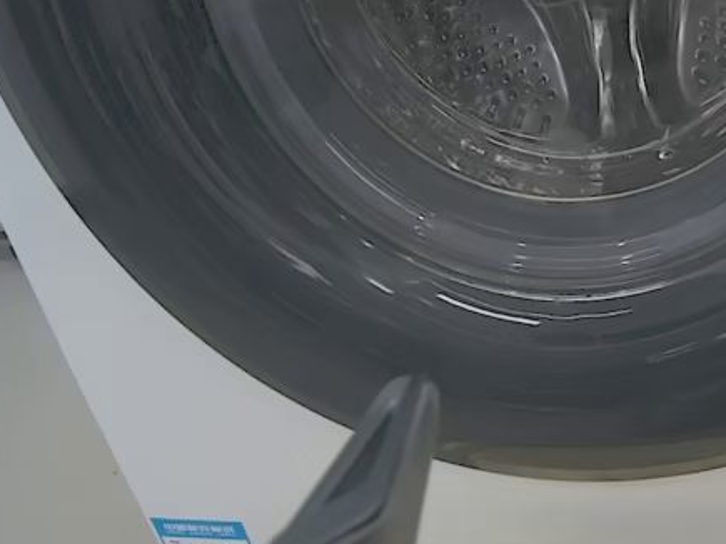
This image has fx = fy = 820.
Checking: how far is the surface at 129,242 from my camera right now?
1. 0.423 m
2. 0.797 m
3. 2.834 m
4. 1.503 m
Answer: 1
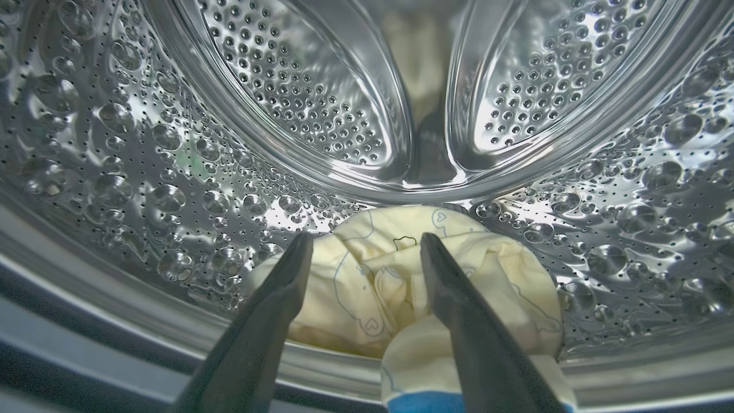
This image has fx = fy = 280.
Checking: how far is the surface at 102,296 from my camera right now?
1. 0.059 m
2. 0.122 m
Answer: 2
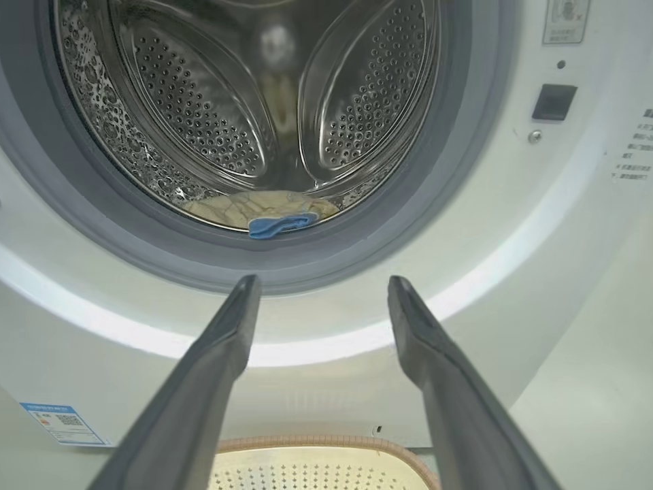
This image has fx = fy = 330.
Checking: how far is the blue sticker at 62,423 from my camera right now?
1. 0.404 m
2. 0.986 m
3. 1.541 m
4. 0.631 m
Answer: 1
